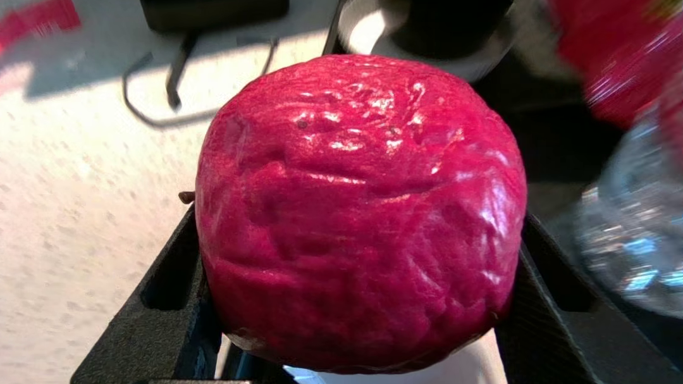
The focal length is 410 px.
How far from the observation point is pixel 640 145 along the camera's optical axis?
0.156 meters

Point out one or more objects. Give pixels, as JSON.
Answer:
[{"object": "speckled counter", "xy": [7, 225]}]

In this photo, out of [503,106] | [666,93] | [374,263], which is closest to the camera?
[374,263]

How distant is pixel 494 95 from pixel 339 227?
206mm

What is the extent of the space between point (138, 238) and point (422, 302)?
0.165m

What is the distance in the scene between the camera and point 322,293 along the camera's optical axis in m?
0.068

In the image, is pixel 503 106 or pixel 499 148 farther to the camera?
pixel 503 106

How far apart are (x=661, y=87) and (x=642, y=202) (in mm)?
42

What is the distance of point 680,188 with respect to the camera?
14.7cm

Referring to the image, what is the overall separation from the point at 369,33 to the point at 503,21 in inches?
3.38

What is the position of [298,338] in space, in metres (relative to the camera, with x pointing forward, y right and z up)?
(0.071, -0.008, -0.025)

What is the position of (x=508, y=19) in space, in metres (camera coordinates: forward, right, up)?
(0.269, 0.106, 0.109)

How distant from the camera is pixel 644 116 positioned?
158 millimetres

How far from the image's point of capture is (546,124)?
9.15 inches

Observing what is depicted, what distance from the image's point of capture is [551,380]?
3.00 inches

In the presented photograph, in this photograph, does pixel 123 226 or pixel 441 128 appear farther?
pixel 123 226

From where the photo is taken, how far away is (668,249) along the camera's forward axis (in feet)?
0.509

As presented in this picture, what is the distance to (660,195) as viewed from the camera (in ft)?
0.500
